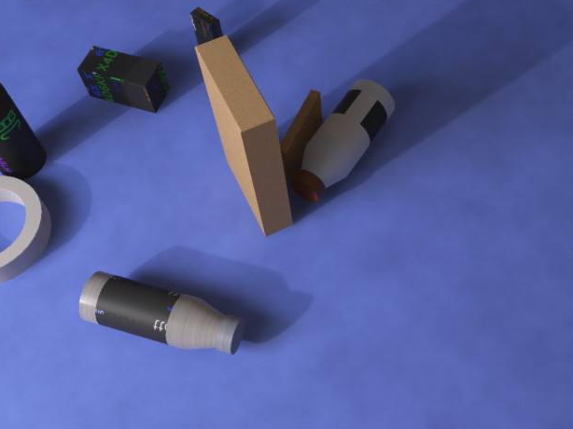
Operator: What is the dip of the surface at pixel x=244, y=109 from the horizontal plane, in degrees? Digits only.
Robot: 0
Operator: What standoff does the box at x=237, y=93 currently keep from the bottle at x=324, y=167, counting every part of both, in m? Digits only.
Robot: 0.01
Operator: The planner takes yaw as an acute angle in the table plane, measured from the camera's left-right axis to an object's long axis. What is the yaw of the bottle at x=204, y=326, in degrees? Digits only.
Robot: 19
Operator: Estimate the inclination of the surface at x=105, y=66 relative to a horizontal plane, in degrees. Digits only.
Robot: 0
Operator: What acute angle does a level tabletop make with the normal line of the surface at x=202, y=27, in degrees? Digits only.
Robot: 1
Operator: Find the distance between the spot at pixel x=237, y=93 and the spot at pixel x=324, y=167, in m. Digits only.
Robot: 0.13
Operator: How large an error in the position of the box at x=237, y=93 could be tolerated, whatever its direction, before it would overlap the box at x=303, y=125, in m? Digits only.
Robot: 0.01
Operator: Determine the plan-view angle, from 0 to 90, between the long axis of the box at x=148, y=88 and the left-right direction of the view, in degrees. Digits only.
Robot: 21
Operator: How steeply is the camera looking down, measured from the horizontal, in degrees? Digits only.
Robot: 59
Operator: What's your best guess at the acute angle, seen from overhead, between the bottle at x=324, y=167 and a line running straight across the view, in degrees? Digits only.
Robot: 56
